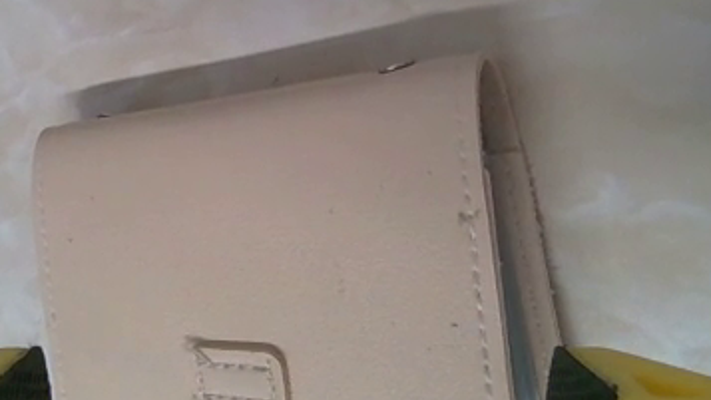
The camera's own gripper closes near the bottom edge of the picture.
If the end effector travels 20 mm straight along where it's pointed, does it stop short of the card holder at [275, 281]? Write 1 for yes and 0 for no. 1
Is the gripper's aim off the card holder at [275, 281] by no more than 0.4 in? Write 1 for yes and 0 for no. 0
